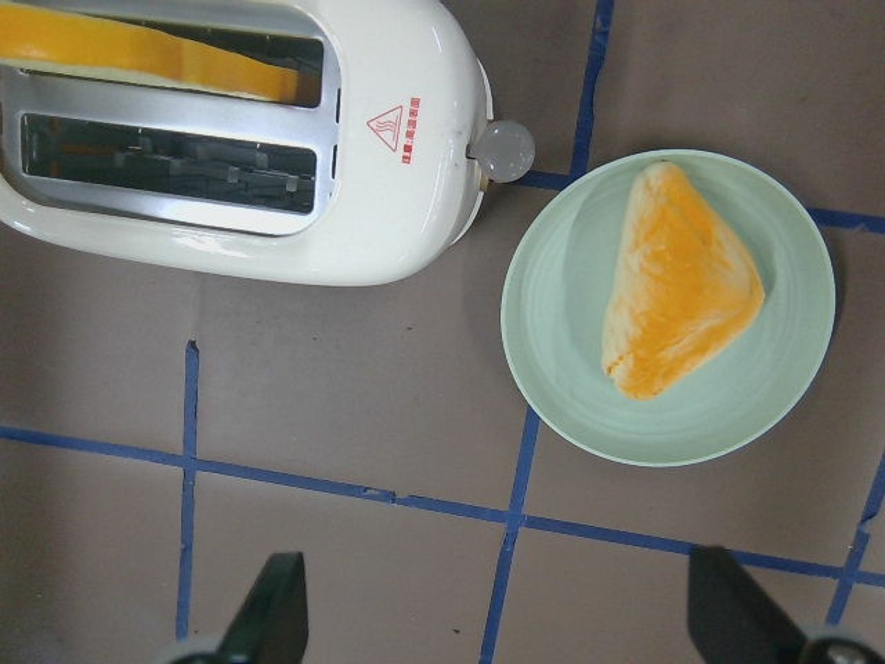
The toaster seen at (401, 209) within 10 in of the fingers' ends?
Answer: Yes
